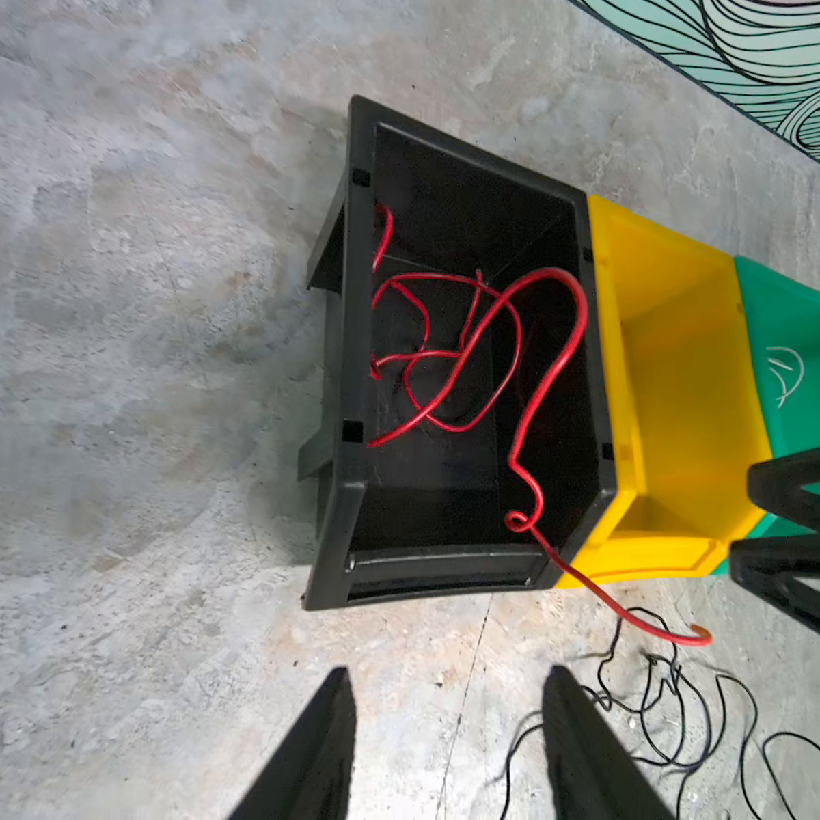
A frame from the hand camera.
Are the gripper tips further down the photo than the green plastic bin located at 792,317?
yes
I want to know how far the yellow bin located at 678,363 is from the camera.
296 millimeters
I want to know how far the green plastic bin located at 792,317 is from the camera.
340 millimeters
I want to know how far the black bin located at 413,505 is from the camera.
233 millimeters
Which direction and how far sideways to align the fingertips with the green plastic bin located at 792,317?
259 millimeters to the right
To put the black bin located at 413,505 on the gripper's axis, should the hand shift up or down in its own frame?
down
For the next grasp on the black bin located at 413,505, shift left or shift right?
left
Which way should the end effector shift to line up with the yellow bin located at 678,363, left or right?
right
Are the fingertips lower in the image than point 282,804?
no
